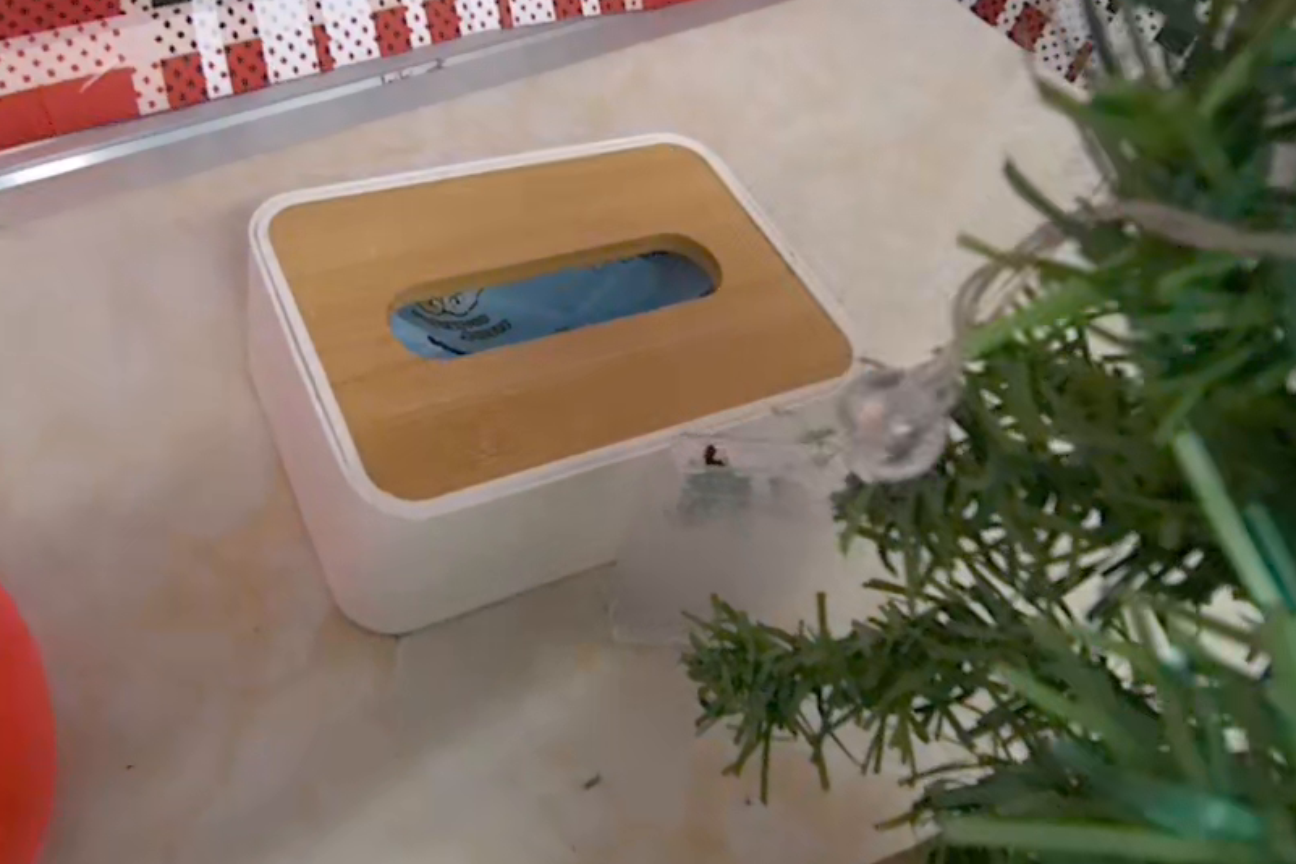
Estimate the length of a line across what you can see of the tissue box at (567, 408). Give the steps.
Physical size ~ 13.1 cm
Opposite edges: (482, 163), (616, 547)
Size in pixels = sqrt((616 - 482)**2 + (547 - 163)**2) = 407 px
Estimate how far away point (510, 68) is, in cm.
54.9
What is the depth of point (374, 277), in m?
0.338
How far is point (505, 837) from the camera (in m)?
0.294
